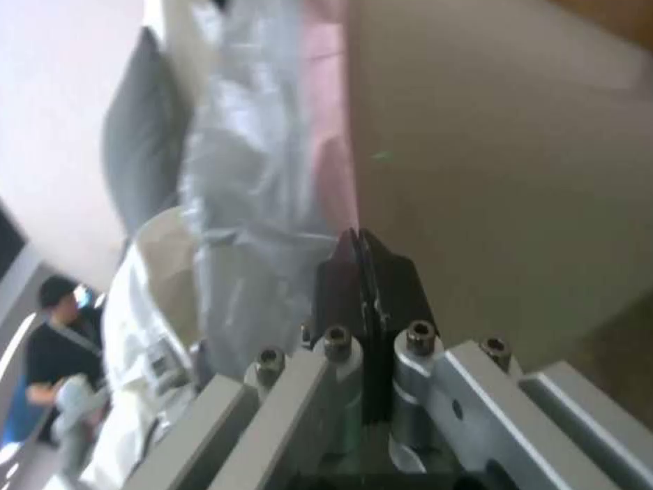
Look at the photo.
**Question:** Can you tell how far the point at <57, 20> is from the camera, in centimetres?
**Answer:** 93.9 centimetres

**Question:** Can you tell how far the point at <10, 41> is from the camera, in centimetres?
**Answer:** 100.7 centimetres

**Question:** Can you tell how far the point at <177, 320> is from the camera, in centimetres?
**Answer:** 43.6 centimetres

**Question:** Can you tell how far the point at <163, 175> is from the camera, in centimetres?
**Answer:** 69.5 centimetres

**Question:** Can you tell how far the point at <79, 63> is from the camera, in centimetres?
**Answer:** 102.5 centimetres

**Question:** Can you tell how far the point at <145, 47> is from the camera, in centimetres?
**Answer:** 72.7 centimetres

